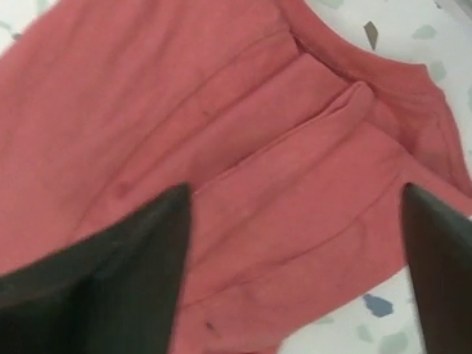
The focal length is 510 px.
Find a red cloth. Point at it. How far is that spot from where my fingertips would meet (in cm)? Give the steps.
Where the fingertips would meet: pixel (294, 197), depth ≈ 14.9 cm
Red cloth: pixel (181, 65), depth ≈ 31.9 cm
Ahead = object depth − fingertip depth = 31.9 − 14.9 = 17.0 cm
Right of the fingertips ≈ -7.3 cm
Down from the fingertips ≈ -6.3 cm
Total distance = √(ahead² + right² + down²) = √(17.0² + (-7.3)² + (-6.3)²) = 19.5 cm
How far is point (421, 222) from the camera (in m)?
0.125
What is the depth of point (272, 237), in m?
0.322
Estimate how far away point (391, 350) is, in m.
0.330
